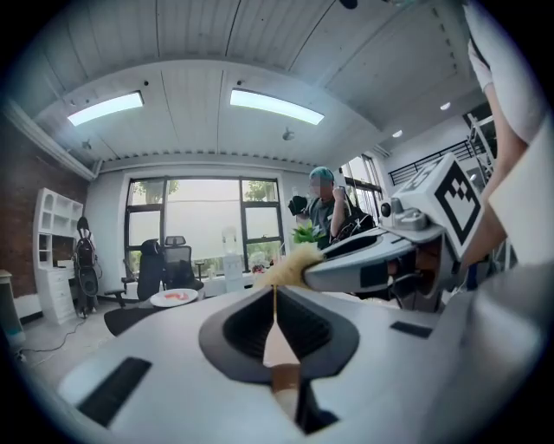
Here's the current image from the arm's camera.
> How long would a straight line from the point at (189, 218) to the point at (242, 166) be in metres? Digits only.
1.57
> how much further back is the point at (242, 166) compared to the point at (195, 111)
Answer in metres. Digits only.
1.34
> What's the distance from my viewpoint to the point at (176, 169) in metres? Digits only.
2.14
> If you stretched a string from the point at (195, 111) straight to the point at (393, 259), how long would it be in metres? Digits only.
2.33
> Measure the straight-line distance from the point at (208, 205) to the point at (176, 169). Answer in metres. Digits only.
0.99
